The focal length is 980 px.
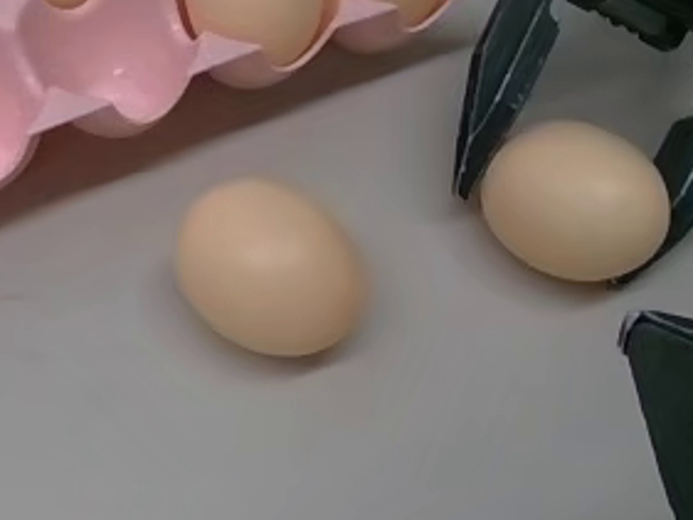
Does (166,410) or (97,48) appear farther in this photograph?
(97,48)

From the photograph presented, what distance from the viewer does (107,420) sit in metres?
0.217

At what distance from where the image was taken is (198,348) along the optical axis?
0.232 metres

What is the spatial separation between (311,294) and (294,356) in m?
0.025

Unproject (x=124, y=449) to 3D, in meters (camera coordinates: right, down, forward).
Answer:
(-0.050, 0.043, 0.213)

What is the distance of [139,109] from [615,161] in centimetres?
12.1

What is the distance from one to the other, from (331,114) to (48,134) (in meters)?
0.082

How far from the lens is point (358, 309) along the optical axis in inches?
8.95

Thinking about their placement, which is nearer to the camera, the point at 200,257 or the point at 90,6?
the point at 200,257

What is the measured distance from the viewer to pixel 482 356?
24.2 centimetres

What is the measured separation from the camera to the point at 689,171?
0.262 meters

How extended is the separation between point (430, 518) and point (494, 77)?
0.112m

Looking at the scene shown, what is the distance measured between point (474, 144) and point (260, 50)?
0.199 ft

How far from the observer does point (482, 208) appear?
0.889ft

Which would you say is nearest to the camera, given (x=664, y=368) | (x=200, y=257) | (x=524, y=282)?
(x=664, y=368)

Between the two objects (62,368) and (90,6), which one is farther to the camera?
(90,6)

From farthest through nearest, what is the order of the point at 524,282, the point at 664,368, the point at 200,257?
the point at 524,282
the point at 200,257
the point at 664,368

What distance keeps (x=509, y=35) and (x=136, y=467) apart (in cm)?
14.1

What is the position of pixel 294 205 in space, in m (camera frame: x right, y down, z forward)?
(-0.012, -0.012, 0.224)

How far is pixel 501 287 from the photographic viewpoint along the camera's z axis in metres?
0.256

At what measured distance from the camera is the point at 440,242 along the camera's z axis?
0.860ft

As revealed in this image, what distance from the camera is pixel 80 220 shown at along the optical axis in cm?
25.2

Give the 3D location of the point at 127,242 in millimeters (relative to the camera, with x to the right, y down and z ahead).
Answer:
(-57, -4, 250)
